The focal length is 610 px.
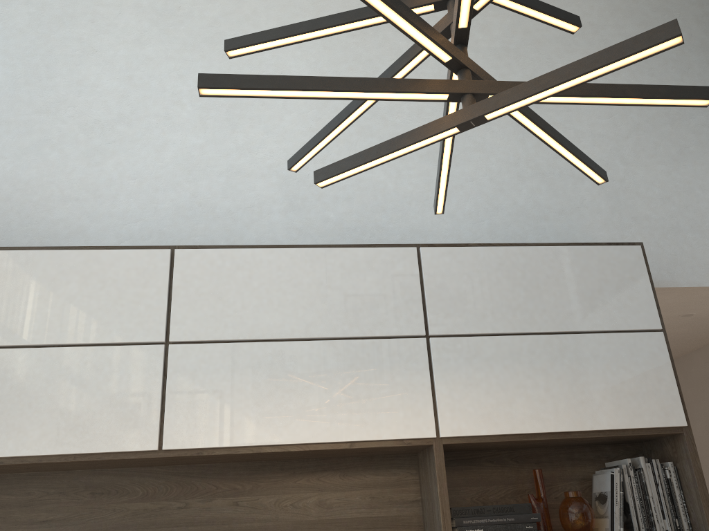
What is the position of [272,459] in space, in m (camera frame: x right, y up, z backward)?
(-0.33, -0.77, -2.44)

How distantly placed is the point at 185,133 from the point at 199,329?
1.19 metres

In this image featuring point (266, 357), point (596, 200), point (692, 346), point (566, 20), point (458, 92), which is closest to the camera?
point (458, 92)

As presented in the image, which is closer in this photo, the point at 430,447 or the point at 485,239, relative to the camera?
the point at 430,447

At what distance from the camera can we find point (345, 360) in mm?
2347

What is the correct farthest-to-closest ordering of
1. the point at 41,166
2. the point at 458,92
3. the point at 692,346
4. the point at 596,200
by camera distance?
1. the point at 692,346
2. the point at 596,200
3. the point at 41,166
4. the point at 458,92

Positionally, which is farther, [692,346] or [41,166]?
[692,346]

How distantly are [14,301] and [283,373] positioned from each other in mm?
1042

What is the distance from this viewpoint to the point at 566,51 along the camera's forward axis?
3549 mm

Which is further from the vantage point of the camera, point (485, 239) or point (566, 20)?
point (485, 239)

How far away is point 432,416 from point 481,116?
5.17 ft

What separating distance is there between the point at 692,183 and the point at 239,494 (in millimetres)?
2760

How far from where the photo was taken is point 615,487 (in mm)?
2379

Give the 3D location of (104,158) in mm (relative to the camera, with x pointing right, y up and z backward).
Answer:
(-1208, 516, -2964)

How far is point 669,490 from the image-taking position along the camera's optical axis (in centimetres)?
240

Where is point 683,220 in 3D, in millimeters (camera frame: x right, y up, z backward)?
(1704, 235, -3177)

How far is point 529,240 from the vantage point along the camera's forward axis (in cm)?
303

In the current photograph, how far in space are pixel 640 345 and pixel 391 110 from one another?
5.50 feet

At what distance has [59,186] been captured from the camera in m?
2.88

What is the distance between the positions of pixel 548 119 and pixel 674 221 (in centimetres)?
84

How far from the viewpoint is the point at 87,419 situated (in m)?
2.17

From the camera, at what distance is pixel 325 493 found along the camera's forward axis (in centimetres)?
247

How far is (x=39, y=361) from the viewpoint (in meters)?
2.23
